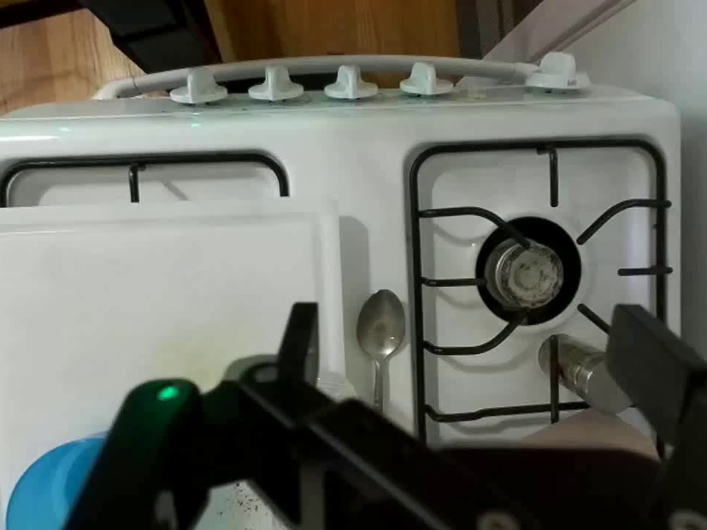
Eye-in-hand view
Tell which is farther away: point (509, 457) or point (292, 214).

point (292, 214)

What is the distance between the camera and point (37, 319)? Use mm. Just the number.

402

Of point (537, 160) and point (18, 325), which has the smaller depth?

point (18, 325)

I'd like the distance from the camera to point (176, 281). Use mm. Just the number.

409

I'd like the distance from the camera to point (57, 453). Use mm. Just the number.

381

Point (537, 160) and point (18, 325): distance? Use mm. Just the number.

431

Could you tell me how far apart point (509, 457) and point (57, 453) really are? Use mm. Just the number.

385

